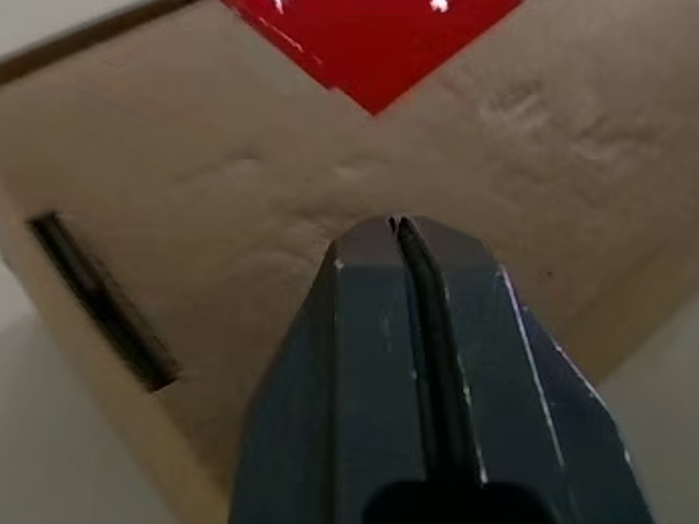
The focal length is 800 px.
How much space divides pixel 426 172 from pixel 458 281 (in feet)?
0.151

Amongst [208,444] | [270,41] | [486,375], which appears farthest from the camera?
[270,41]

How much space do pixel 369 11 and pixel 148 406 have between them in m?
0.079

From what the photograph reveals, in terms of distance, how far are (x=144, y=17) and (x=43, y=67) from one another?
20mm

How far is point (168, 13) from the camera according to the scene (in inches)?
5.47

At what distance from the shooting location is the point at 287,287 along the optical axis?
107 mm

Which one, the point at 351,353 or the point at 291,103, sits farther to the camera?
the point at 291,103

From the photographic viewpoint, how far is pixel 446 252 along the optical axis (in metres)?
0.088

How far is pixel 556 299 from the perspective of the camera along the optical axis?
10.9 cm

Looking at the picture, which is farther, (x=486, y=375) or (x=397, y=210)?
(x=397, y=210)

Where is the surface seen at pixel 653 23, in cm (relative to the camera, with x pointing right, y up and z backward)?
(5.6, 4.4, -14.2)

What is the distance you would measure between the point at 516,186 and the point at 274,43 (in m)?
0.049

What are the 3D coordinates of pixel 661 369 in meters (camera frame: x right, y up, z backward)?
(0.063, -0.022, -0.163)

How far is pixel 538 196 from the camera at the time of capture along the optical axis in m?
0.118

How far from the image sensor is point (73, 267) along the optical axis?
0.353ft

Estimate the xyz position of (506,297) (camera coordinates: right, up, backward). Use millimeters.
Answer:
(15, -3, -74)

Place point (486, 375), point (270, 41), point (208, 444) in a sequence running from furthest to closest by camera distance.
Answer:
point (270, 41) > point (208, 444) > point (486, 375)

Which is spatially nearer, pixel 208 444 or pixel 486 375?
pixel 486 375

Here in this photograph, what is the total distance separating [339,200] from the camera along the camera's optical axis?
0.379 ft

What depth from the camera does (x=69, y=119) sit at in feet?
0.403

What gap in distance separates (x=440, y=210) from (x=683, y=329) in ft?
0.264

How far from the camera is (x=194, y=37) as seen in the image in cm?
13.5

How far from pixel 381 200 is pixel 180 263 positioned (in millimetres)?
30
